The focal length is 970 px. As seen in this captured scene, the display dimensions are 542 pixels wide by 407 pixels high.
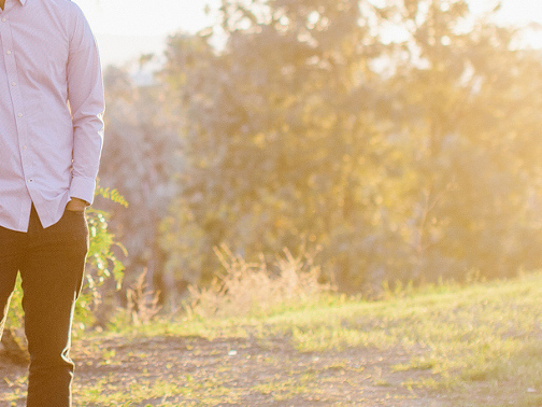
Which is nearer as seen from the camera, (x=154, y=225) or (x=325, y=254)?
(x=325, y=254)

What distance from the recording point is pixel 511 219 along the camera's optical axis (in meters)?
24.4

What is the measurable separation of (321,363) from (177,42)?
57.3 feet

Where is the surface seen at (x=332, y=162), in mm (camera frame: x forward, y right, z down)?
(23070, 1417, -987)

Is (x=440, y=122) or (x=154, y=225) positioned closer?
(x=440, y=122)

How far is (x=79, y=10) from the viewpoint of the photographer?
3613 mm

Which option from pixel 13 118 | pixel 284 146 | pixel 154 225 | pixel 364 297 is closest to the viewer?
pixel 13 118

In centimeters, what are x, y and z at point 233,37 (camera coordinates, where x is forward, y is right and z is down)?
(2298, -88, -396)

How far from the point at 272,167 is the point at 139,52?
6.42 m

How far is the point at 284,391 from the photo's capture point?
598 cm

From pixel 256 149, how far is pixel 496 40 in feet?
21.9

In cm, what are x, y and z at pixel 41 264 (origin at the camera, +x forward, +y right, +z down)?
(348, -83, 22)

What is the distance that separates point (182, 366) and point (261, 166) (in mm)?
15890

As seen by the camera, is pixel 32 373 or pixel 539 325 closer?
pixel 32 373

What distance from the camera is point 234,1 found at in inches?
918

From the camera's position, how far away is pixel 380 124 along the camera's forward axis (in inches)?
925

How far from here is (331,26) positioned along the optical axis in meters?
22.9

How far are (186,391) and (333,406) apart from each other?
1005 mm

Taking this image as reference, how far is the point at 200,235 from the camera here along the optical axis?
23.4 meters

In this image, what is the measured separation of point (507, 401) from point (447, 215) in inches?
760

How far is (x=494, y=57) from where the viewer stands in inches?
957

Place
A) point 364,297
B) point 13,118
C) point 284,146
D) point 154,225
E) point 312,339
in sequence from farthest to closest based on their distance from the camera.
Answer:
1. point 154,225
2. point 284,146
3. point 364,297
4. point 312,339
5. point 13,118

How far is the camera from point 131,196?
105 feet
